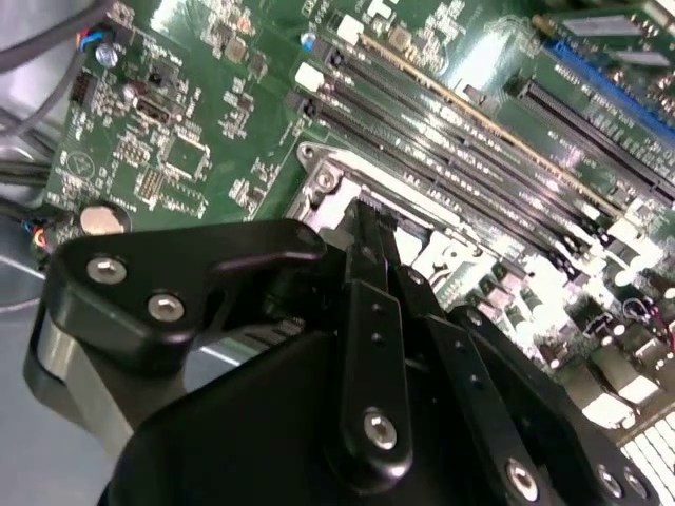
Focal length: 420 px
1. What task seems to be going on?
A robotic hand seems to be working on a computer's circuit board.
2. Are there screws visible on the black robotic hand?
Yes, there are.
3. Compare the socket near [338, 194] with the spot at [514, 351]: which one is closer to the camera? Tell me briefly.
The nearer one is the spot at [514, 351].
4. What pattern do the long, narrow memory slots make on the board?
They form a row of parallel diagonal stripes.
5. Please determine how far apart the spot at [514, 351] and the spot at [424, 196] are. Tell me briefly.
Close to 93 millimeters.
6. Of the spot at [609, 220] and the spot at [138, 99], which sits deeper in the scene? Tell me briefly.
The more distant is the spot at [609, 220].
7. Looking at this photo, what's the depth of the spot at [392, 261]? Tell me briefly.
136 millimeters or so.
